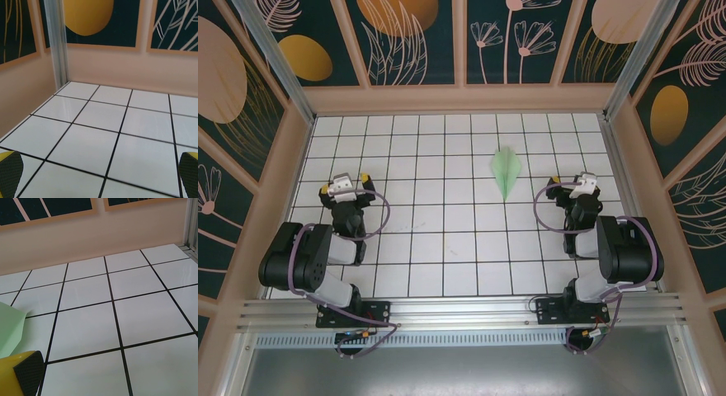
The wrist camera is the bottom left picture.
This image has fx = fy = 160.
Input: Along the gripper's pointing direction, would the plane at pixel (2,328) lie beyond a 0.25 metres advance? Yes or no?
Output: no
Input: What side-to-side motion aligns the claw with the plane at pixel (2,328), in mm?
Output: 179 millimetres to the left.
